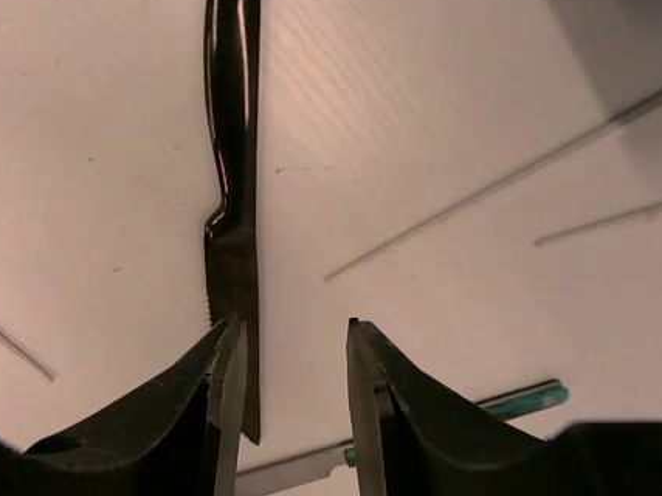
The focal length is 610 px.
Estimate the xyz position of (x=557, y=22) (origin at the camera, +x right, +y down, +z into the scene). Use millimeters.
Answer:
(78, -78, 215)

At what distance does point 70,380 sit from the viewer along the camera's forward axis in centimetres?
23.9

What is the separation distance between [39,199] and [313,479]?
19.4cm

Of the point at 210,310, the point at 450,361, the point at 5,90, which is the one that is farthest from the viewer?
the point at 450,361

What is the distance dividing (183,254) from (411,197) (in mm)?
89

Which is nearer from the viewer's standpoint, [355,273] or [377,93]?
[377,93]

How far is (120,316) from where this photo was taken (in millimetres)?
230

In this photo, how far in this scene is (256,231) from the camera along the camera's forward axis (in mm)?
226

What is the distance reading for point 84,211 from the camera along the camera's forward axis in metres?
0.205

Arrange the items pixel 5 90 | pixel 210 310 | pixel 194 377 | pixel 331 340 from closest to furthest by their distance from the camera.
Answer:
1. pixel 194 377
2. pixel 5 90
3. pixel 210 310
4. pixel 331 340

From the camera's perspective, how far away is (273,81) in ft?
0.653

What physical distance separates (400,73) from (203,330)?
0.407 ft

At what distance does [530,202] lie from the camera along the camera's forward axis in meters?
0.253

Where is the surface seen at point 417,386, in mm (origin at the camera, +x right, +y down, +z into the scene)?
(14, 22, 98)

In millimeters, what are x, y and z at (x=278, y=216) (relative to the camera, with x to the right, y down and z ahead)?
(-20, -12, 226)

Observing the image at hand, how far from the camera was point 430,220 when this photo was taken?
0.802 ft

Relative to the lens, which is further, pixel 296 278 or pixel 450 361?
pixel 450 361

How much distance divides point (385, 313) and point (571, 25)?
5.14 inches

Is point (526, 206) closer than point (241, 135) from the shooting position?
No

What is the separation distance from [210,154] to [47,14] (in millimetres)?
65

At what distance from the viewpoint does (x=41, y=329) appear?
22.4 centimetres

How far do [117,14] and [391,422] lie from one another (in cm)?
14.9

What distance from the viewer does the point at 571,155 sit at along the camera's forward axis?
0.246m
